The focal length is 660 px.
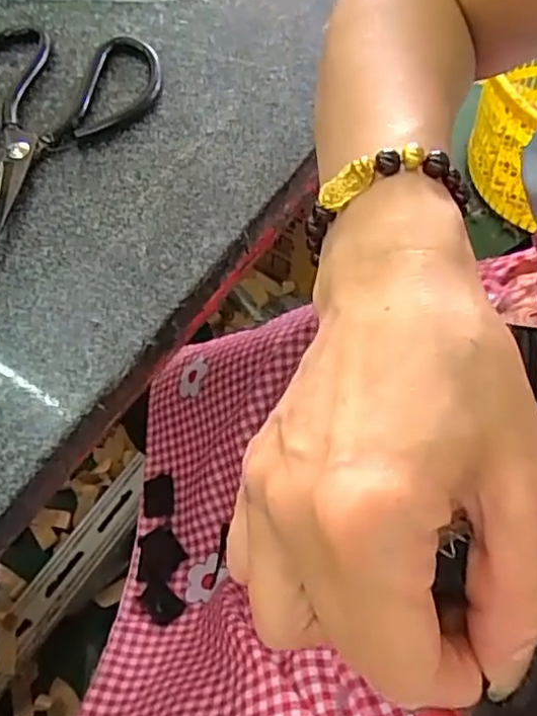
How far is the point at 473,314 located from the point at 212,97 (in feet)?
0.839

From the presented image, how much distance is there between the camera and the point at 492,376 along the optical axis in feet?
0.570

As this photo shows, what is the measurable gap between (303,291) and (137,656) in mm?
742

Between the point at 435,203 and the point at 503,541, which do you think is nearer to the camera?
the point at 503,541

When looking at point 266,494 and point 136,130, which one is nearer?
point 266,494

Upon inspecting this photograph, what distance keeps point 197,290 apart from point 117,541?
0.734m

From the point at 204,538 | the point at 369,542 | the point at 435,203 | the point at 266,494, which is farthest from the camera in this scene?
the point at 204,538

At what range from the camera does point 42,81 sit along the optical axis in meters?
0.374

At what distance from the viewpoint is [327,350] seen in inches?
7.69

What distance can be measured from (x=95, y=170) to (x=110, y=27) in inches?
4.65

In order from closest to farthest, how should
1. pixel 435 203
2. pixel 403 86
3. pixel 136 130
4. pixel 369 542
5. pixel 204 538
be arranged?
pixel 369 542
pixel 435 203
pixel 403 86
pixel 136 130
pixel 204 538

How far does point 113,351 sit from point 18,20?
24.5cm

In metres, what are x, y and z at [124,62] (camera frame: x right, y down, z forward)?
(-0.088, -0.180, 0.382)

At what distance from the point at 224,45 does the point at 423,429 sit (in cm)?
32.2

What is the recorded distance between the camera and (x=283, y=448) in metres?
0.185

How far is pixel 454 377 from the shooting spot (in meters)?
0.171

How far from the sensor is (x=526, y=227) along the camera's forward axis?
4.109 ft

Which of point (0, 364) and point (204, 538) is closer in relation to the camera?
point (0, 364)

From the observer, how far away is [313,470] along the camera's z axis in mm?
171

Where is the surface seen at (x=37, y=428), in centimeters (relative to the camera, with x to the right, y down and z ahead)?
(-10.0, 3.1, 28.5)

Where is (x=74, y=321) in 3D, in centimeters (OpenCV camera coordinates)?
(-9.2, -1.7, 30.8)

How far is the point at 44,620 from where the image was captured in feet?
2.995

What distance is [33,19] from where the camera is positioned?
393 mm
